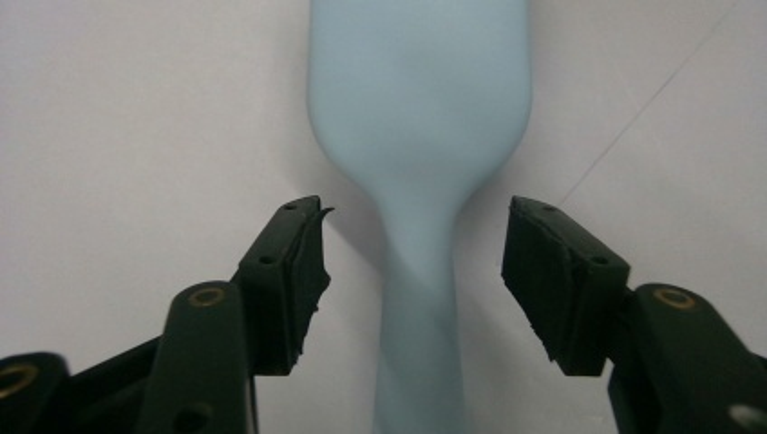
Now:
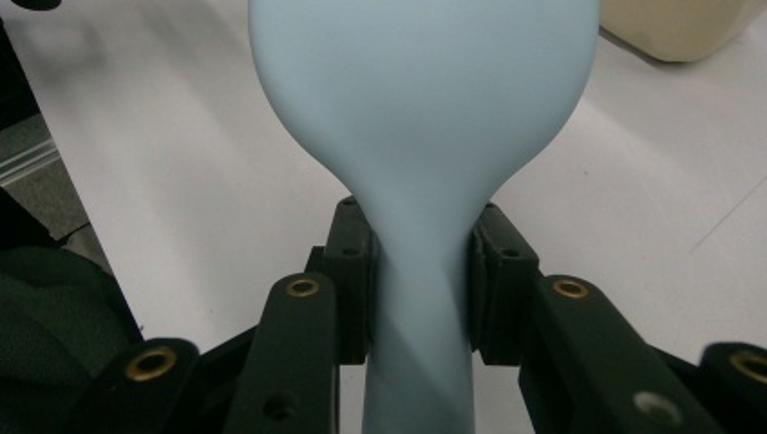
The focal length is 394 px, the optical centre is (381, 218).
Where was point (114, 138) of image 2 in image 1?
out of view
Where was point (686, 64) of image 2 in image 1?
out of view
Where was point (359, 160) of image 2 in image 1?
moved
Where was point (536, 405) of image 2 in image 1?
on the gripper
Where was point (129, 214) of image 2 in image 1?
out of view
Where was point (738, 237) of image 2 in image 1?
[612, 187]
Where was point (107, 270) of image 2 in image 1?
out of view
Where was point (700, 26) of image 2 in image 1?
out of view
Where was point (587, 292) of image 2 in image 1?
on the gripper
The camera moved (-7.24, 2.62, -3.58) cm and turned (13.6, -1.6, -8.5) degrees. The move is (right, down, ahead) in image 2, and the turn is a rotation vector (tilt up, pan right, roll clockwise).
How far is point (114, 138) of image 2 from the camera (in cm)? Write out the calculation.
Same point in image 1: out of view, so can't triangulate
Depth ≈ 22.2 cm
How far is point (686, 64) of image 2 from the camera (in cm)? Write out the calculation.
Same point in image 1: out of view, so can't triangulate
Depth ≈ 22.5 cm
